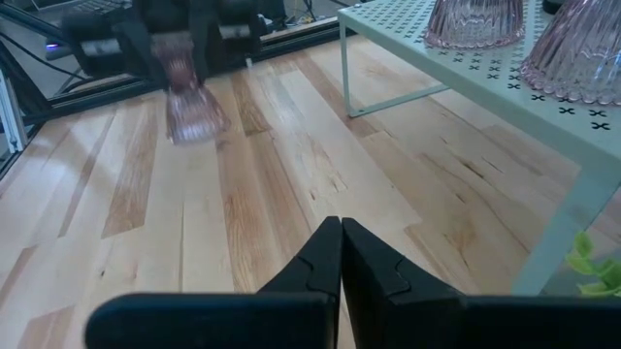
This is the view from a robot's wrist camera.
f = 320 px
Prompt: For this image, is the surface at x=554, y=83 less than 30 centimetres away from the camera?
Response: yes

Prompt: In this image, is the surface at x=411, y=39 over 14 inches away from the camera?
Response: no

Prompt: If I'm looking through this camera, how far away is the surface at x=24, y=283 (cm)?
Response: The camera is 30.3 centimetres from the surface at x=24, y=283.

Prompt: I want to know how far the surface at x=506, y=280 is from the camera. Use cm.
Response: 22.9 centimetres, roughly.

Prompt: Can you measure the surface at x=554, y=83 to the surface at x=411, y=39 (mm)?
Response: Just about 121 millimetres.

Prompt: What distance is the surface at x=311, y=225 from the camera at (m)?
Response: Depth: 0.300 metres.

